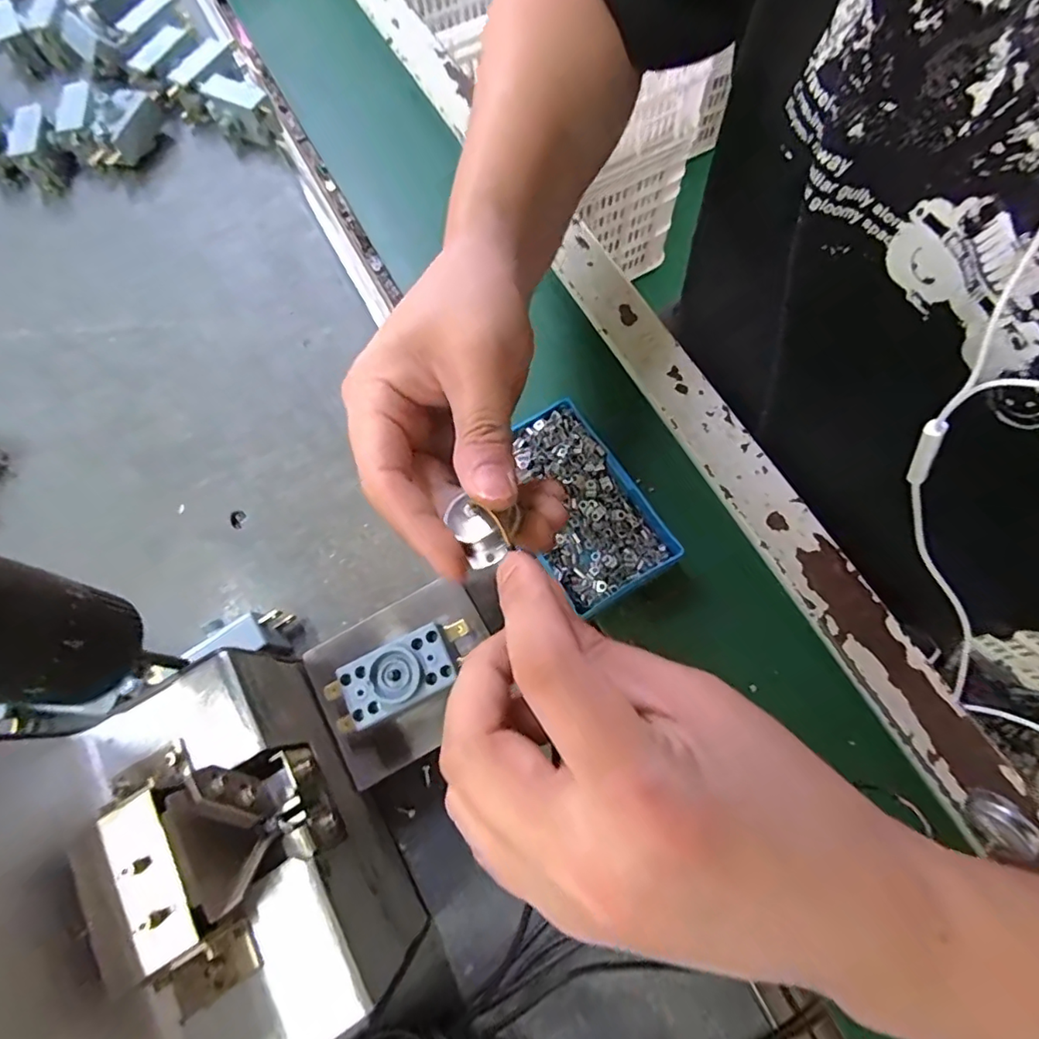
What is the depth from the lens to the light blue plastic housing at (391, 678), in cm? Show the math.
Edges: (326, 699), (448, 639)
Real span across the line of sight: about 5.8 cm
Span in pixels = sqrt((448 - 326)^2 + (699 - 639)^2) = 136 px
Focal length: about 550 px
Distance from the camera = focal length * real span / span in pixels = 550 * 5.8 / 136 = 23.5 cm
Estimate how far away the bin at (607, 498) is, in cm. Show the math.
Edges: (522, 422), (639, 587)
Real span across the line of sight: about 11.5 cm
Span in pixels = sqrt((639 - 522)^2 + (587 - 422)^2) = 202 px
Distance from the camera = focal length * real span / span in pixels = 550 * 11.5 / 202 = 31.3 cm
